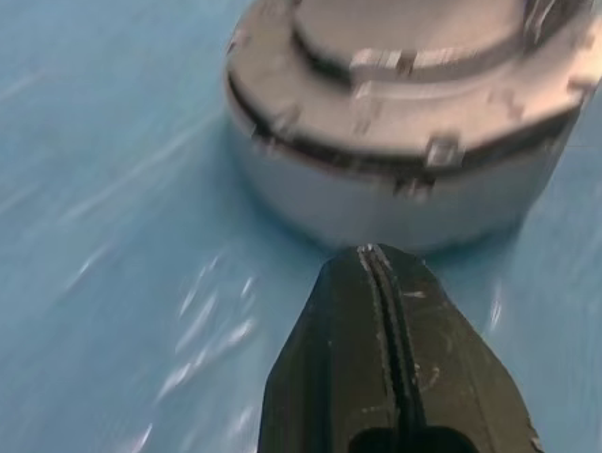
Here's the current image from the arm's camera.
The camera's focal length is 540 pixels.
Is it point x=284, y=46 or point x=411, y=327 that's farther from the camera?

point x=284, y=46

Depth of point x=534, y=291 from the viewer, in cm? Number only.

14.4

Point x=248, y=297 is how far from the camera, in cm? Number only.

13.7

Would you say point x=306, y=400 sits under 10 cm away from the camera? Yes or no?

Yes.

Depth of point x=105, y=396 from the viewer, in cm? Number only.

12.4

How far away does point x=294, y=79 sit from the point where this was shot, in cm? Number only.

12.3

